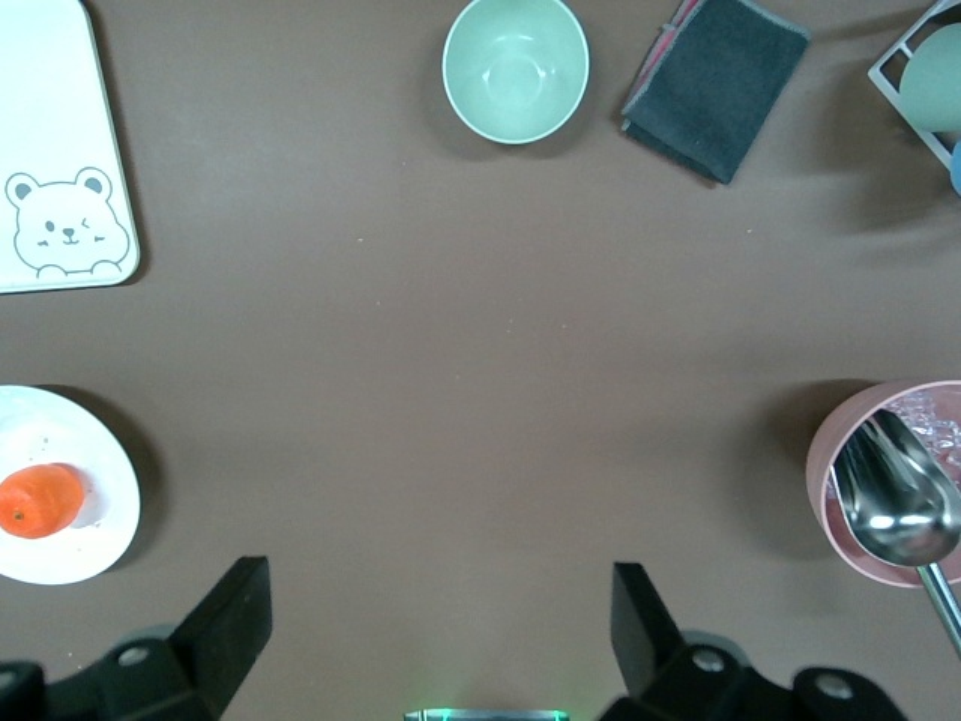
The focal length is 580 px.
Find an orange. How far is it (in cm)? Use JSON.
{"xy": [41, 499], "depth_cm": 57.7}
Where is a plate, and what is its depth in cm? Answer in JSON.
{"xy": [45, 428], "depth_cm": 61.3}
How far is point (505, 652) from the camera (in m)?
0.67
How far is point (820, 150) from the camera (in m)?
0.54
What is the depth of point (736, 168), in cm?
52.7
